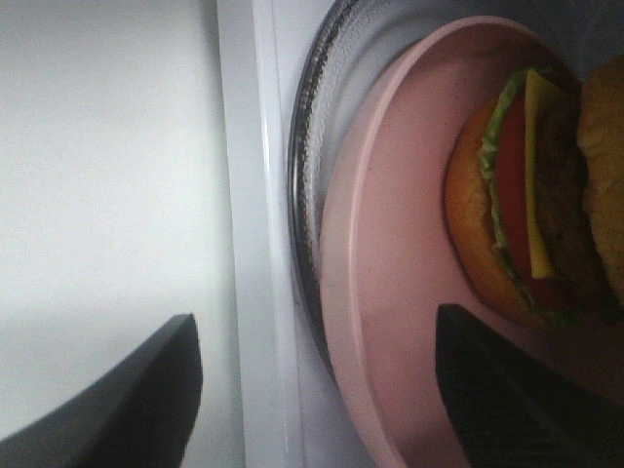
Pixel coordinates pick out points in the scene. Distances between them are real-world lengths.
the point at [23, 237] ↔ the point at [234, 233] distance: 7 cm.
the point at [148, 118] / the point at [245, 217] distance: 6 cm.
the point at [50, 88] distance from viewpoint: 17 cm.
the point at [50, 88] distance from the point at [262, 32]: 8 cm.
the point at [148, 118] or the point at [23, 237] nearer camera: The point at [23, 237].
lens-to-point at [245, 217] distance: 18 cm.
